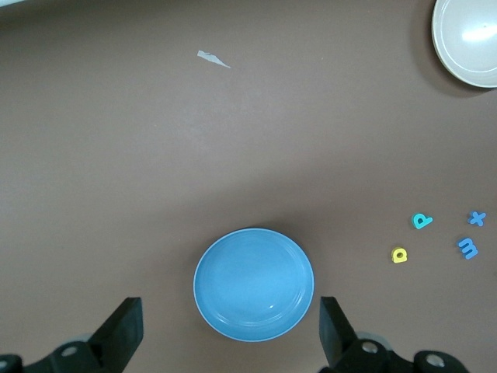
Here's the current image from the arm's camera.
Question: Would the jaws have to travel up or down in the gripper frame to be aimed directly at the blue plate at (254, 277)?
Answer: down

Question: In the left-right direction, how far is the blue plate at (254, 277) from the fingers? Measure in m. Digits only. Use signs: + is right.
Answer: 0.016

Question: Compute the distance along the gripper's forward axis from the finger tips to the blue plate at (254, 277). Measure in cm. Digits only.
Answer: 33.6

